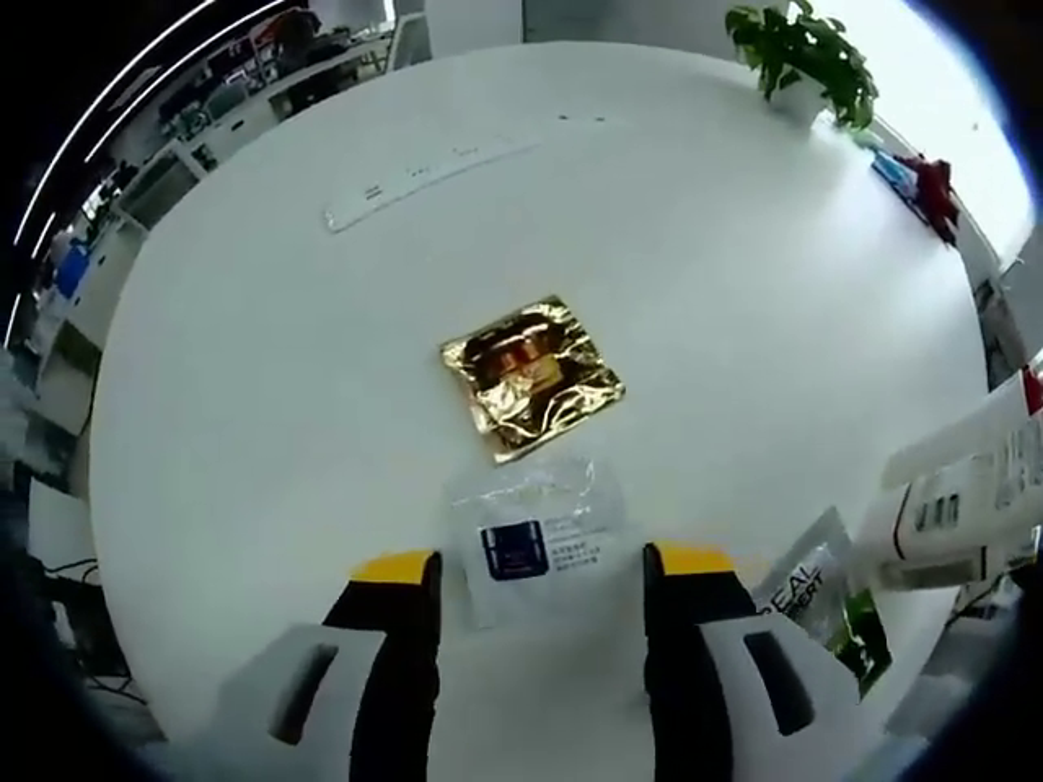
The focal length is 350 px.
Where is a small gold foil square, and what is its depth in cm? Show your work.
Location: (533, 373)
Edges: (470, 406), (590, 340)
Size in pixels = √((590 − 470)² + (406 − 340)²) = 137 px
Real size ≈ 6.2 cm
Depth = focal length × real size / size in pixels = 350 × 6.2 / 137 = 15.8 cm
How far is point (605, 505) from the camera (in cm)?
12.8
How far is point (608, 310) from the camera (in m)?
0.16
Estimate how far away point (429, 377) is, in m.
0.15
